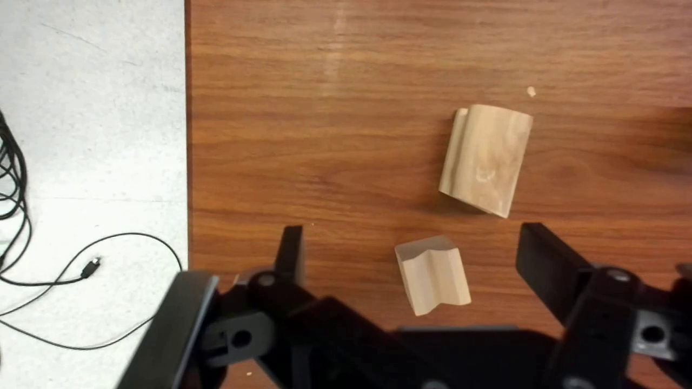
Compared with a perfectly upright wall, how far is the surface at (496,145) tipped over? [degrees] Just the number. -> 84
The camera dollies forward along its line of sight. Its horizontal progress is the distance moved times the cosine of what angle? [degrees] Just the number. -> 82
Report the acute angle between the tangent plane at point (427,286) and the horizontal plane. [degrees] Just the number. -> 21
